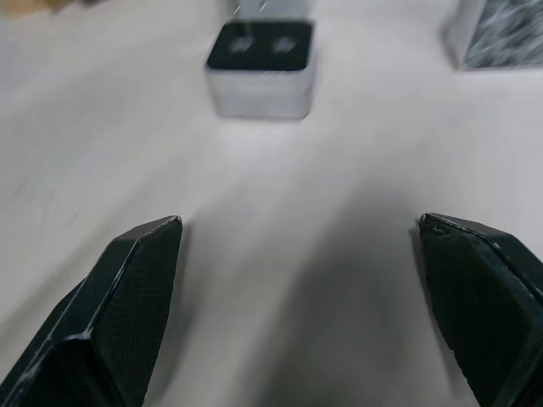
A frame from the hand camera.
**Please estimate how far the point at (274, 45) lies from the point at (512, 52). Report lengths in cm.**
10.0

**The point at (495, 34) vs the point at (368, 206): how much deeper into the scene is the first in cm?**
2.8

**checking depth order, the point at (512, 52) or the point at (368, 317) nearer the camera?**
point at (368, 317)

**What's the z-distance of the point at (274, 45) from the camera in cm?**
13.3

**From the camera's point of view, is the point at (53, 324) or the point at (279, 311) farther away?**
point at (279, 311)

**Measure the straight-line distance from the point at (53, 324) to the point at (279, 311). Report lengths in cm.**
5.4

